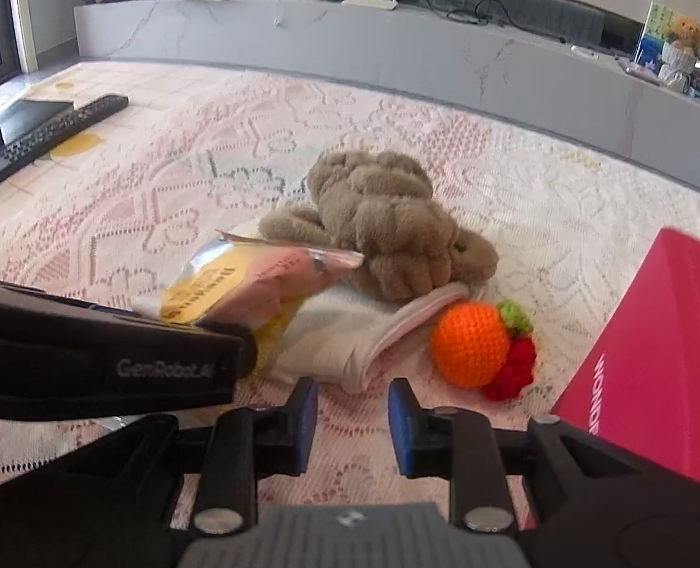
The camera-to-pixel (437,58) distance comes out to 56.8 in.
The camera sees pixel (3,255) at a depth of 10.5 in.
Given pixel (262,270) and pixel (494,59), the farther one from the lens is pixel (494,59).
